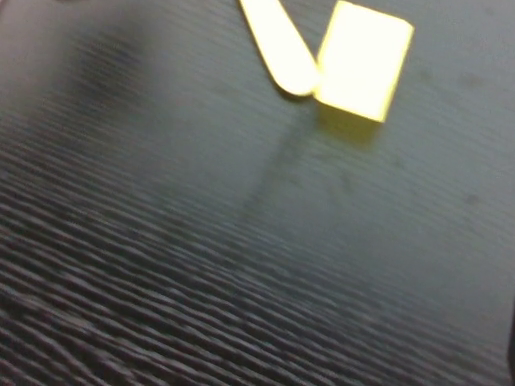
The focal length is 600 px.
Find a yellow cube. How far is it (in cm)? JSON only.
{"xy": [365, 45], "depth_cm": 28.5}
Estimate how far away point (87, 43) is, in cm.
31.5
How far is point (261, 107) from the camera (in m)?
0.308
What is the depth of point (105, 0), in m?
0.328
